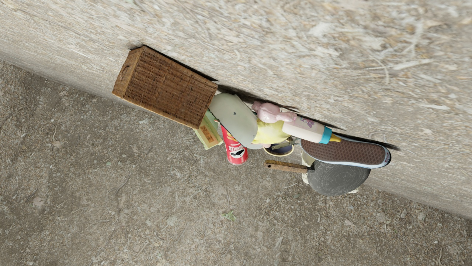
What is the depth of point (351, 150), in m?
0.879
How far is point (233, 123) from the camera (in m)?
0.796
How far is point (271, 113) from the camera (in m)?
0.781
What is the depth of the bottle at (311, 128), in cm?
84.1
